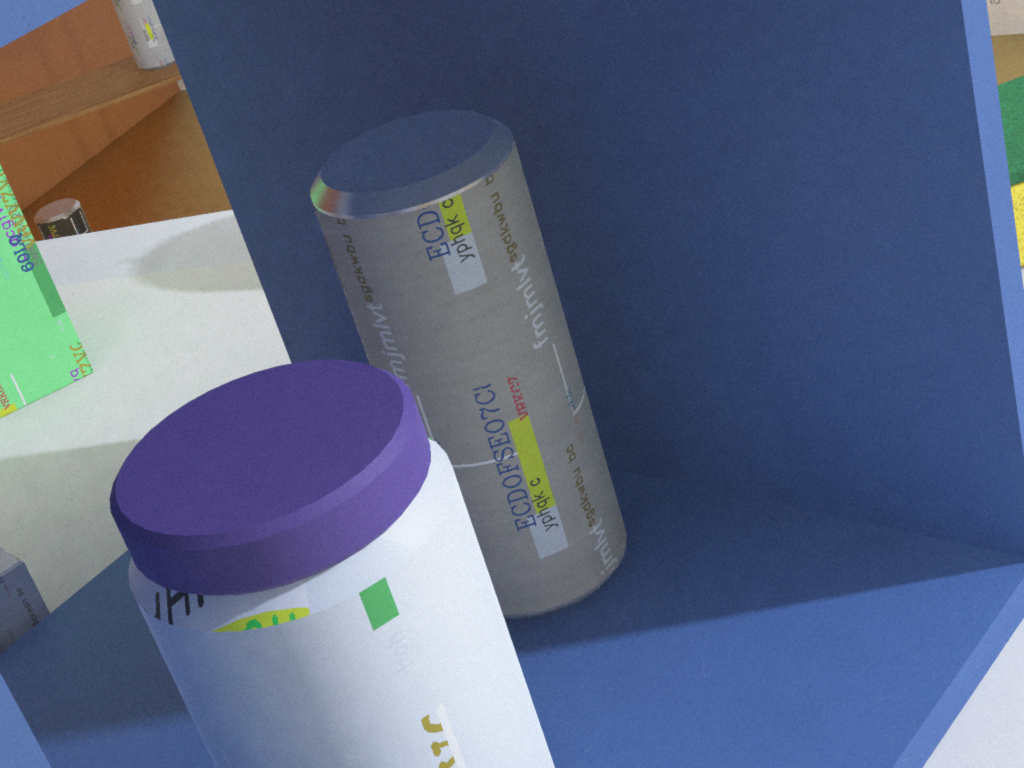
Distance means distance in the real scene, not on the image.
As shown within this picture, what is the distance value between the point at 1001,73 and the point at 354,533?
2747 mm

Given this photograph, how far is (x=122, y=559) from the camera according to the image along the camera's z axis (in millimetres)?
560

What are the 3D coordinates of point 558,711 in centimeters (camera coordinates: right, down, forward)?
(1.2, 8.4, 44.2)

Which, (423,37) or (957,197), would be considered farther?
(423,37)

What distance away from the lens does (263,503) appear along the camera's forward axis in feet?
1.090

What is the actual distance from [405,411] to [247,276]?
16.40 inches

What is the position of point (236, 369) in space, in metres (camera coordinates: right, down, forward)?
(-0.108, -0.006, 0.678)

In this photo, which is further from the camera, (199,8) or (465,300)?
(199,8)

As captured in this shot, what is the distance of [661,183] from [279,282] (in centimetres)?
18.0

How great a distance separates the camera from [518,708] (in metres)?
0.379

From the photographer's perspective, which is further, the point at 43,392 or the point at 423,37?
the point at 43,392

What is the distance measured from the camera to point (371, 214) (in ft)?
1.351

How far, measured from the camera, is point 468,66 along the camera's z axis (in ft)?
1.544

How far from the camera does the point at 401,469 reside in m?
0.340

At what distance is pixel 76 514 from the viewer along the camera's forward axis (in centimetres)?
61.5

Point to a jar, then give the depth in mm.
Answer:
(321, 579), 334 mm

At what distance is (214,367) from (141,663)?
19.8 centimetres

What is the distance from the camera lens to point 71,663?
518 mm
